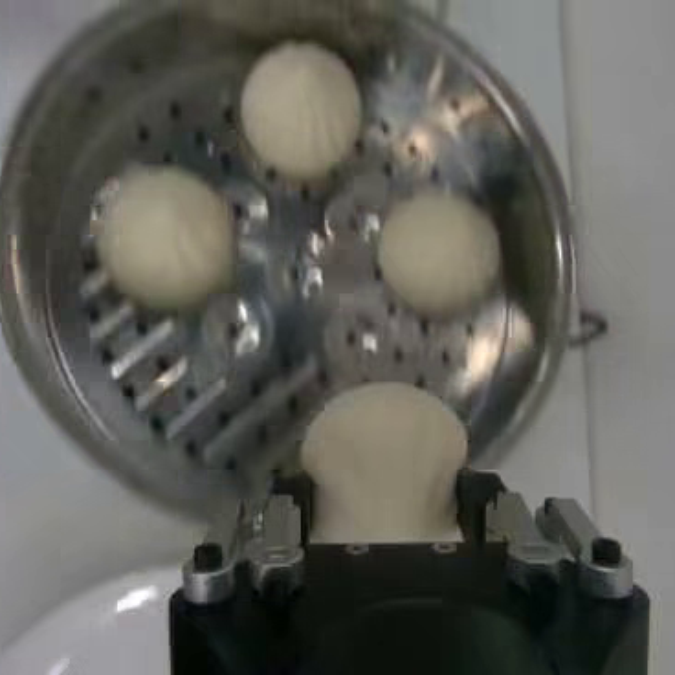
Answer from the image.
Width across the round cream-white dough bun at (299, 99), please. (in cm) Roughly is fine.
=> 7
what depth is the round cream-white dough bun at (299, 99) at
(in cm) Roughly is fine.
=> 34
